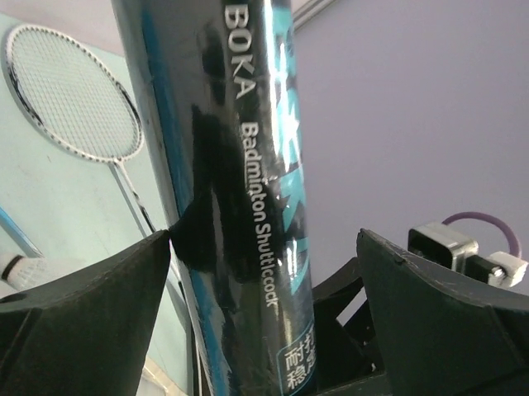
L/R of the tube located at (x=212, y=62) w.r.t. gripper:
left
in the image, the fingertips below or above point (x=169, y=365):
above
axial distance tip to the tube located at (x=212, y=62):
0.017 m
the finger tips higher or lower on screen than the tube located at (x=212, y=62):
lower
